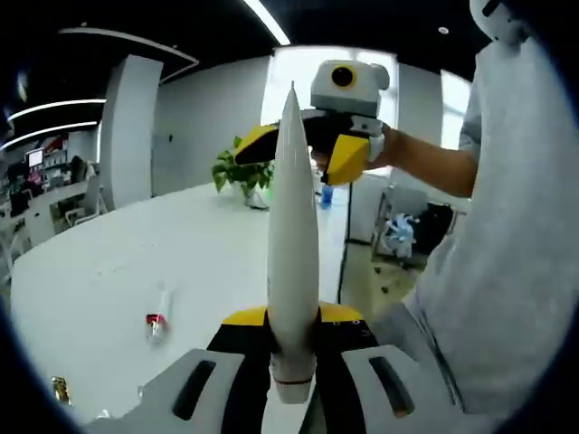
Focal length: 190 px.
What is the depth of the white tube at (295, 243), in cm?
8.5
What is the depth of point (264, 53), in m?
2.003
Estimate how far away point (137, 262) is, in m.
0.411
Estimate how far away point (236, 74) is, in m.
2.164
